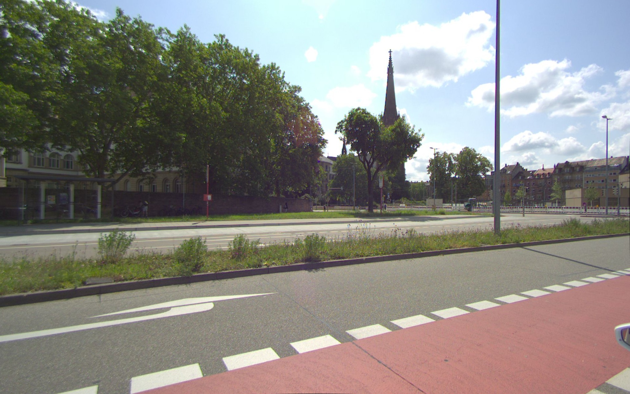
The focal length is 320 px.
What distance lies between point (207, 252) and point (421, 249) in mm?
5449

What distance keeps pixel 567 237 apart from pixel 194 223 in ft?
58.2

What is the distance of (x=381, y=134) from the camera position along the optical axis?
1209 inches

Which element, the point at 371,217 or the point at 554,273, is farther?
the point at 371,217

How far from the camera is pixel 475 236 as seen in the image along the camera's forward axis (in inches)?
427

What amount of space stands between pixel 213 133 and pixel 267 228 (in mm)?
18047

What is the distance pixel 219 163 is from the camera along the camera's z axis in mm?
32789

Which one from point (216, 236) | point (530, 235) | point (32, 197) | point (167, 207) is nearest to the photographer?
point (530, 235)

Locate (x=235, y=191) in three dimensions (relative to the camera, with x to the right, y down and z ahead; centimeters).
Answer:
(-1010, -94, 3968)

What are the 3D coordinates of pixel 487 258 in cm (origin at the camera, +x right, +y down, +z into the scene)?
(422, 141, 801)

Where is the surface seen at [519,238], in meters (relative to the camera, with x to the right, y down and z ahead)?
(7.05, 1.31, 11.23)

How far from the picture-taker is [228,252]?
7290mm

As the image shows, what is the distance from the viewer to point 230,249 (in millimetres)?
7247

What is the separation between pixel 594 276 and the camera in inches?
253

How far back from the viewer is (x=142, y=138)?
2659 cm

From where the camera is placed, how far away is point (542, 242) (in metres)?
11.3

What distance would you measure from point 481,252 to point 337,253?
171 inches

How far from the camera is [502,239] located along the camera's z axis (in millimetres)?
10855

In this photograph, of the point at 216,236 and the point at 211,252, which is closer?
the point at 211,252

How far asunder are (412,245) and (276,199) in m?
40.3

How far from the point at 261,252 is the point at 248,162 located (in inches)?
1280

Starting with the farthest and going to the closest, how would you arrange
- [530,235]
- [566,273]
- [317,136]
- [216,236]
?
[317,136]
[216,236]
[530,235]
[566,273]

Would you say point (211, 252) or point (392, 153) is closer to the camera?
point (211, 252)
